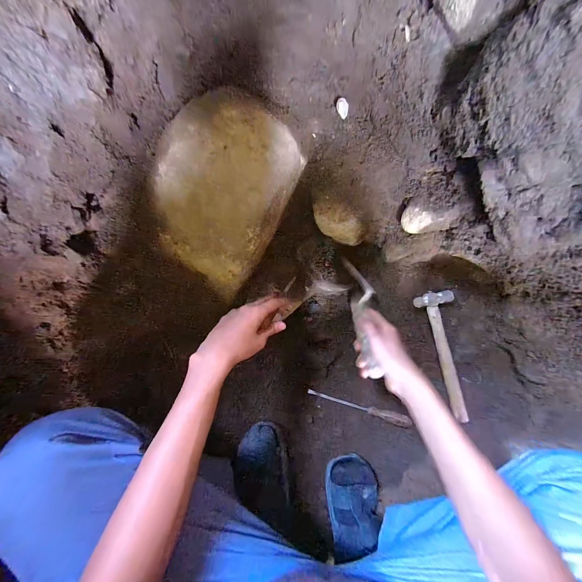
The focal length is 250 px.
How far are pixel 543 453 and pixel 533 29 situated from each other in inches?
18.87

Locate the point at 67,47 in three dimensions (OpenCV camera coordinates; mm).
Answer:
(-256, -279, 289)

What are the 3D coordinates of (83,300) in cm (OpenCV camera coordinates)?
(-36.1, 1.6, 44.2)

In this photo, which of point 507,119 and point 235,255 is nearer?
point 507,119

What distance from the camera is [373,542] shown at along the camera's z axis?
1.539 ft

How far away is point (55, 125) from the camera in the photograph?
321mm

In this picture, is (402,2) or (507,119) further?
(402,2)

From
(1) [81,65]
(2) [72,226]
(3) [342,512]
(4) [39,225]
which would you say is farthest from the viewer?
(3) [342,512]

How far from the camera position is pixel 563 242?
0.30m

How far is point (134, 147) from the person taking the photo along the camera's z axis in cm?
42.3

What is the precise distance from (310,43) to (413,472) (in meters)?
0.81

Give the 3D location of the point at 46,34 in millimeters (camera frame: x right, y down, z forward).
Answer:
(-267, -280, 277)

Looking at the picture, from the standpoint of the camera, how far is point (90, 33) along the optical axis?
0.31 m

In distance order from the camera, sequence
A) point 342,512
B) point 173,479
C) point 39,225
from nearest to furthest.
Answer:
point 173,479, point 39,225, point 342,512

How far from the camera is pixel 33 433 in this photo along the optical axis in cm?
26.7

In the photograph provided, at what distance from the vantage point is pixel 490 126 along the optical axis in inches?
11.81

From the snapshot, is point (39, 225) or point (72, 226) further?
point (72, 226)

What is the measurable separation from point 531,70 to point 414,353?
0.46 m

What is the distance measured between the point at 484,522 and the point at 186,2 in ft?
2.37

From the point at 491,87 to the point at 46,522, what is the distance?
2.231ft

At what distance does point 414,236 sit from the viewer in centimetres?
47.0

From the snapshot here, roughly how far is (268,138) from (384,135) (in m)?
0.21

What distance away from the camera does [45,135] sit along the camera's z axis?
315 millimetres
